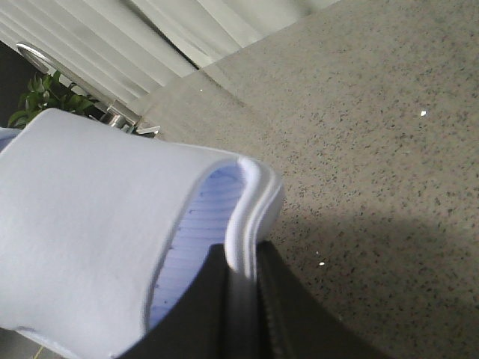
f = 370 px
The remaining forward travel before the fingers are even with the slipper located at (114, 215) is 1.7 centimetres.
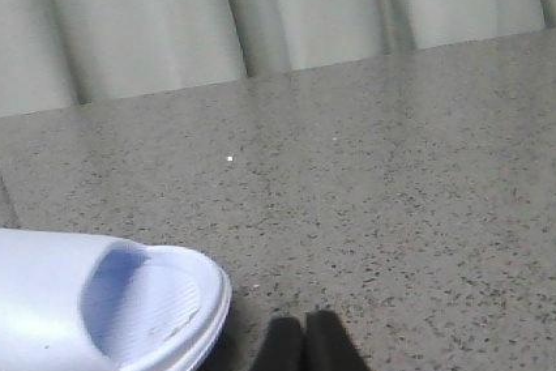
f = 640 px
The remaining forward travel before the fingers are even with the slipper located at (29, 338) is 8.7 centimetres.
